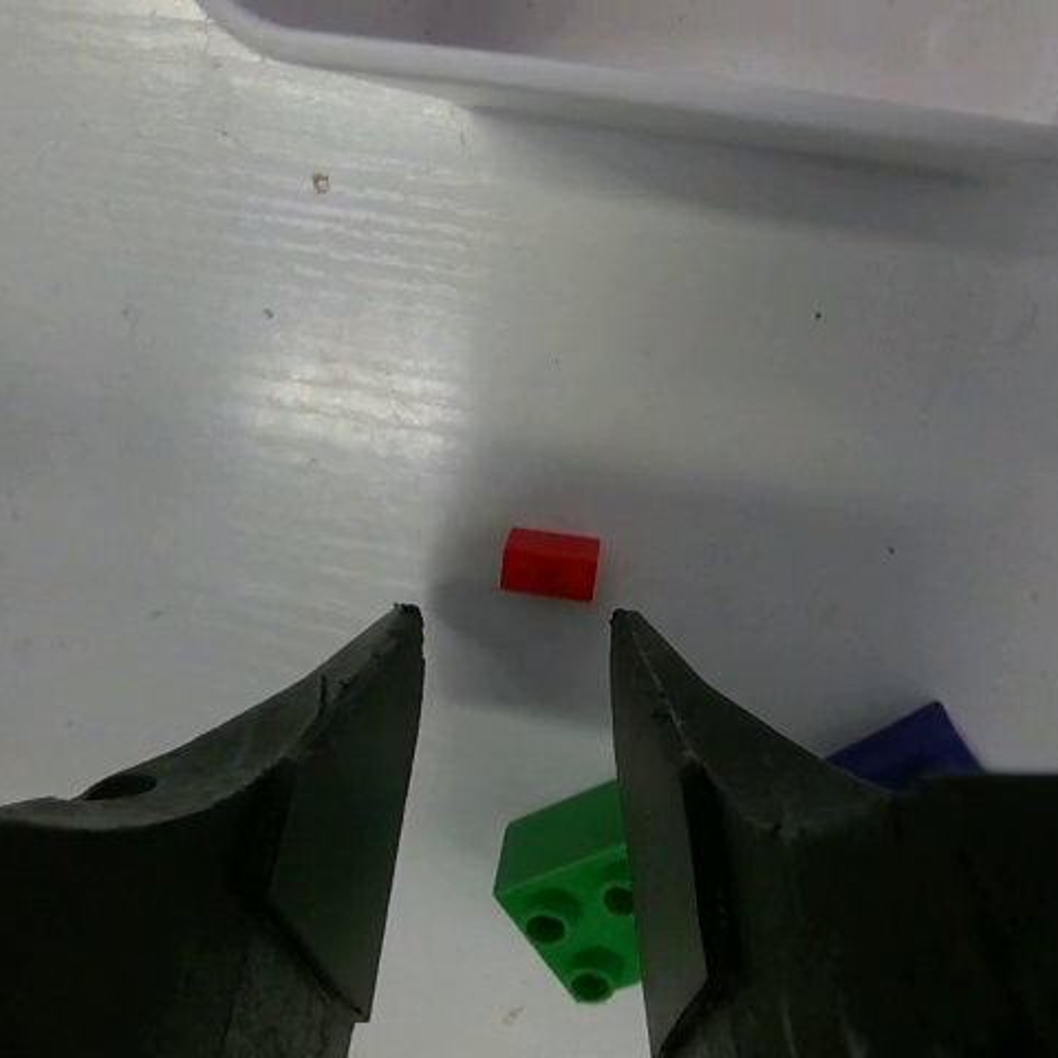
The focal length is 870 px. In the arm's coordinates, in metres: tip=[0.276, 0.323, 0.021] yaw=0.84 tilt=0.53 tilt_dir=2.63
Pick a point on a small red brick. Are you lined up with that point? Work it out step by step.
Small red brick: pixel (549, 563)
Going straight down, the gripper lands at: (522, 609)
Gap right in the picture ≈ 0.006 m
Gap up in the picture ≈ 0.012 m
Picture right, in the arm's axes = (cos(yaw), sin(yaw)) = (cos(0.84), sin(0.84)) = (0.667, 0.745)
Picture up, in the arm's axes = (-sin(yaw), cos(yaw)) = (-0.745, 0.667)
Move = gap right * picture right + gap up * picture up = 0.006 * (0.667, 0.745) + 0.012 * (-0.745, 0.667) = (-0.005, 0.012) m
New position = tip + move = (0.276, 0.323) + (-0.005, 0.012) = (0.271, 0.335) m
Distance to move = sqrt((-0.005)^2 + 0.012^2) = 0.013 m
Lined up (within 0.02 m)? 0.013 < 0.02, so yes
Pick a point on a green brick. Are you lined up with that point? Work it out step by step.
Green brick: pixel (578, 893)
Going straight down, the gripper lands at: (522, 609)
Gap right in the picture ≈ 0.013 m
Gap up in the picture ≈ -0.049 m
Picture right, in the arm's axes = (cos(yaw), sin(yaw)) = (cos(0.84), sin(0.84)) = (0.667, 0.745)
Picture up, in the arm's axes = (-sin(yaw), cos(yaw)) = (-0.745, 0.667)
Move = gap right * picture right + gap up * picture up = 0.013 * (0.667, 0.745) + (-0.049) * (-0.745, 0.667) = (0.045, -0.023) m
New position = tip + move = (0.276, 0.323) + (0.045, -0.023) = (0.321, 0.300) m
Distance to move = sqrt(0.045^2 + (-0.023)^2) = 0.051 m
Lined up (within 0.02 m)? 0.051 >= 0.02, so no
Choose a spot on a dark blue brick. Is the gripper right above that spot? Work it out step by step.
Dark blue brick: pixel (907, 741)
Going straight down, the gripper lands at: (522, 609)
Gap right in the picture ≈ 0.070 m
Gap up in the picture ≈ -0.022 m
Picture right, in the arm's axes = (cos(yaw), sin(yaw)) = (cos(0.84), sin(0.84)) = (0.667, 0.745)
Picture up, in the arm's axes = (-sin(yaw), cos(yaw)) = (-0.745, 0.667)
Move = gap right * picture right + gap up * picture up = 0.070 * (0.667, 0.745) + (-0.022) * (-0.745, 0.667) = (0.063, 0.037) m
New position = tip + move = (0.276, 0.323) + (0.063, 0.037) = (0.339, 0.360) m
Distance to move = sqrt(0.063^2 + 0.037^2) = 0.073 m
Lined up (within 0.02 m)? 0.073 >= 0.02, so no
